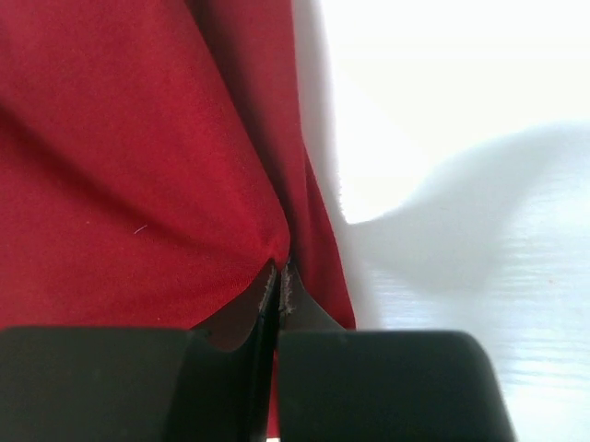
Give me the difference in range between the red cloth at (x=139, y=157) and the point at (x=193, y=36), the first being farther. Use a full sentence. Relative to the camera, the red cloth at (x=139, y=157) is deeper than the point at (x=193, y=36) by 23 millimetres.
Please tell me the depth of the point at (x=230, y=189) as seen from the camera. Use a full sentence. In camera coordinates, the point at (x=230, y=189) has a depth of 147 millimetres.
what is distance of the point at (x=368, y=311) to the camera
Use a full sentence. The distance between the lens and the point at (x=368, y=311) is 159 millimetres.
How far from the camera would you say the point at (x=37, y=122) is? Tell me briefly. The scene depth at the point at (x=37, y=122) is 164 millimetres.
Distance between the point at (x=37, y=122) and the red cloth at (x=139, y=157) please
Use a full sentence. The point at (x=37, y=122) and the red cloth at (x=139, y=157) are 53 millimetres apart.
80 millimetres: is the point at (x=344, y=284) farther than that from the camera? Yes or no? Yes
